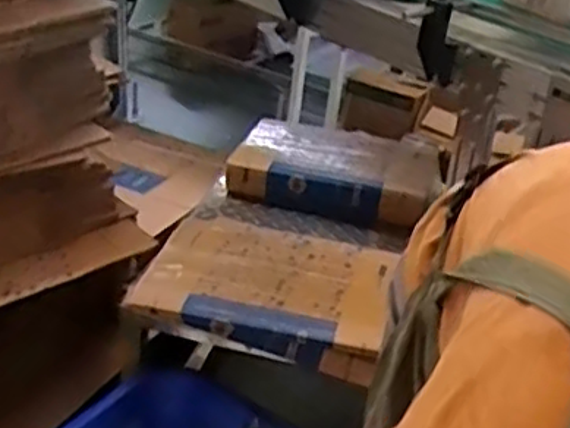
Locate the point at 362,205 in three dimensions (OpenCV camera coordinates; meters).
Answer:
(0.159, -0.016, 1.664)

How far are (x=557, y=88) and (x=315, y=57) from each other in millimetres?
1753

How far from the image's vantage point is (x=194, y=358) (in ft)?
6.268

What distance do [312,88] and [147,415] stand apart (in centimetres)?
176.9

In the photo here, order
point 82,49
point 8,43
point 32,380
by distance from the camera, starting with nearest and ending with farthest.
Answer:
point 8,43, point 82,49, point 32,380

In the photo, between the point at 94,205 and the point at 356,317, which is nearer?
the point at 356,317

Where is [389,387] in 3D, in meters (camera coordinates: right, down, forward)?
(0.106, 0.178, 0.829)

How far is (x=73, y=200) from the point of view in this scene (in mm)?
1400

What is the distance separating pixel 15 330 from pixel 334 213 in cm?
66.7

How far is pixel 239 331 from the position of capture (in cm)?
130.3

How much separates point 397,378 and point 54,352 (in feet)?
3.160

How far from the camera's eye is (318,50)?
2.915 meters

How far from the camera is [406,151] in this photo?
1.838 metres

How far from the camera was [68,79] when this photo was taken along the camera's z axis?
54.00 inches

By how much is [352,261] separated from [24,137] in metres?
0.591

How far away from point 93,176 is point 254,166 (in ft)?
1.321

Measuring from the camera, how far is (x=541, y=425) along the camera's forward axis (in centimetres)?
48.1

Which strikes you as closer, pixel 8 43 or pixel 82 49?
pixel 8 43

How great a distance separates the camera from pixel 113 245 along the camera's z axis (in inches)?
58.96

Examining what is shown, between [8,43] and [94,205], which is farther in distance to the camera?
[94,205]

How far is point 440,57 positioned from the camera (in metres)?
1.346

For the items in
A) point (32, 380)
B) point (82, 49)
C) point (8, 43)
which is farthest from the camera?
point (32, 380)

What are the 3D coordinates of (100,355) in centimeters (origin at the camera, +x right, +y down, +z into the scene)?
(-37.7, 28.9, 166.5)
